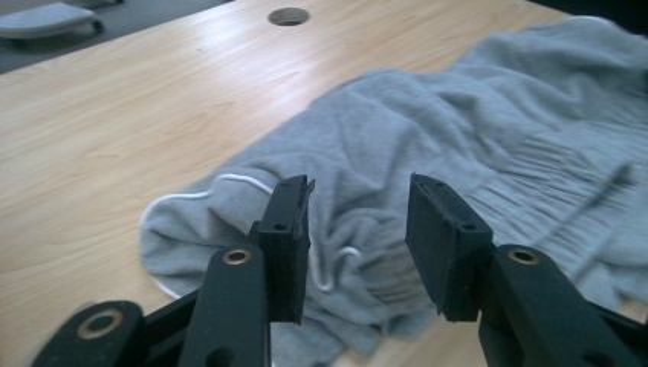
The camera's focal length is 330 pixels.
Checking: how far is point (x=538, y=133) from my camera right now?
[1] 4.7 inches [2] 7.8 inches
[2] 7.8 inches
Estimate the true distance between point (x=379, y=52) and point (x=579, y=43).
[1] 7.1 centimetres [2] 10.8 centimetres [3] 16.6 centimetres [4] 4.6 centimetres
[3] 16.6 centimetres
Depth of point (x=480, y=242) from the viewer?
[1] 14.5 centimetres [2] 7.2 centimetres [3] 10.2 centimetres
[2] 7.2 centimetres
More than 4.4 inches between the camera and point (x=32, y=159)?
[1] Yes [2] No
[1] Yes
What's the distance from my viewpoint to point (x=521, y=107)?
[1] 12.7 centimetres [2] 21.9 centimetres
[2] 21.9 centimetres
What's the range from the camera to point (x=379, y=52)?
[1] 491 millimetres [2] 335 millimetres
[2] 335 millimetres
